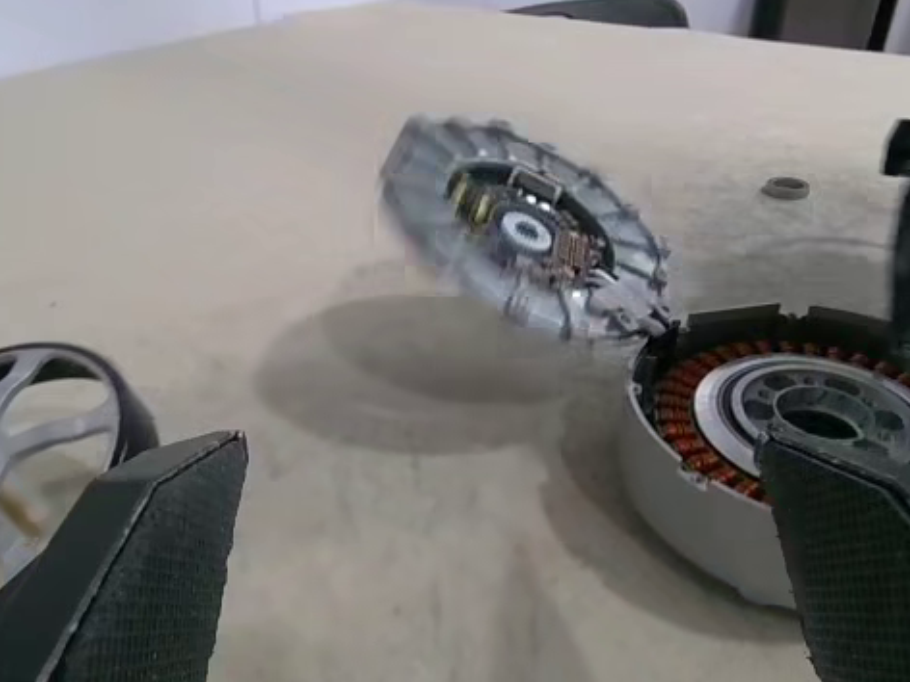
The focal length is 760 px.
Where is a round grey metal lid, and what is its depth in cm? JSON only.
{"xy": [533, 236], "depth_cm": 19.5}
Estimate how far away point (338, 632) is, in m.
0.159
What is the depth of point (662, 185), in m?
0.363
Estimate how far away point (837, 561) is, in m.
0.083
